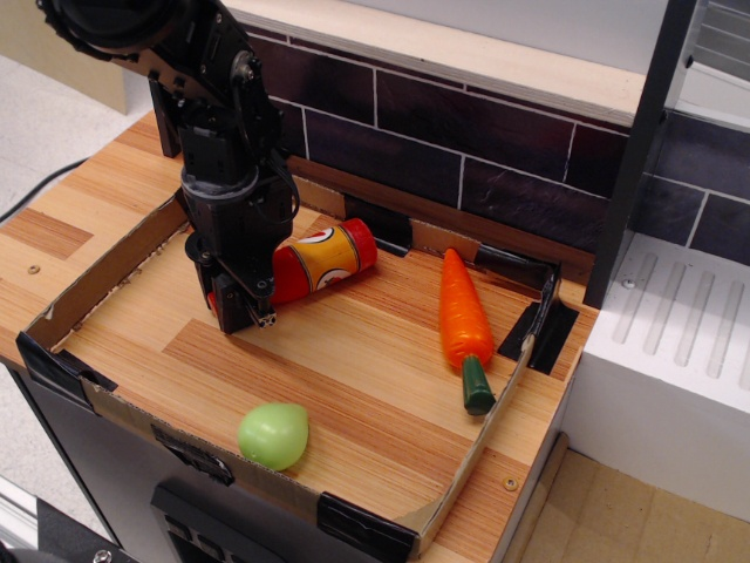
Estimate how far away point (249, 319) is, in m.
0.431
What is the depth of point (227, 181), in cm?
35.4
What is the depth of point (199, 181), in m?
0.360
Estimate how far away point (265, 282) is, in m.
0.377
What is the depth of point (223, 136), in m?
0.334
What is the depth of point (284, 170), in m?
0.378
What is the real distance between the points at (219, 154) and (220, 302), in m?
0.095
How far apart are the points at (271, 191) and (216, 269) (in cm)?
8.2
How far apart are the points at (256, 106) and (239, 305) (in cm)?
11.8
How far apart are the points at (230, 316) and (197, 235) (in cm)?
5.3
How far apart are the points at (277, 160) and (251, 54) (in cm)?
7.0
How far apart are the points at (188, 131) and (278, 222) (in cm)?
7.6
